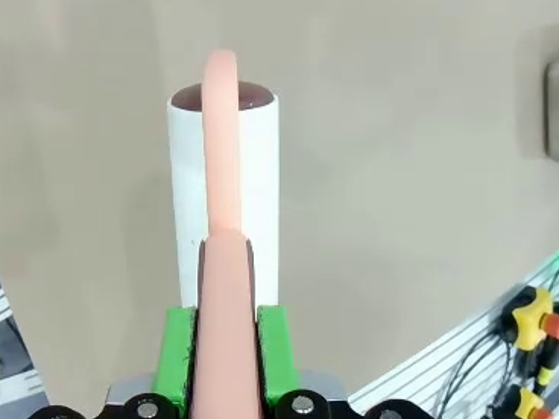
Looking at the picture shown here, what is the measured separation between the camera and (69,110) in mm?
270

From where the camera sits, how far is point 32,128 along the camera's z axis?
26.1 centimetres

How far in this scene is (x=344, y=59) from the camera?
363 millimetres

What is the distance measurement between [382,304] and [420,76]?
18.5cm

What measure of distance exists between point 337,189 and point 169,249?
13.0 cm

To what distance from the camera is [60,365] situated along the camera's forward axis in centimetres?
30.1

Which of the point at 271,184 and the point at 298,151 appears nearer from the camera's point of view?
the point at 271,184

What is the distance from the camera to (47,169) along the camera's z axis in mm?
272

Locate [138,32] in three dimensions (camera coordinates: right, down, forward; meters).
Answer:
(-0.075, -0.096, 0.281)

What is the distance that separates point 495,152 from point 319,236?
8.46 inches

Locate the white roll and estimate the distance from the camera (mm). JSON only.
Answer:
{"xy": [260, 185], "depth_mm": 197}

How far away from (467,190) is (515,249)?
0.131 metres

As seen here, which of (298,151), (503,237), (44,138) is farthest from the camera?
(503,237)

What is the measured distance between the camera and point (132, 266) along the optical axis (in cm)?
31.4

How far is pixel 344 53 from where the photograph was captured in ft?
1.192

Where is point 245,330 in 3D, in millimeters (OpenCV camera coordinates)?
(-8, 30, 133)

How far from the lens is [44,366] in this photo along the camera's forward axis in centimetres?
29.6

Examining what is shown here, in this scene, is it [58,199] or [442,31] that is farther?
[442,31]
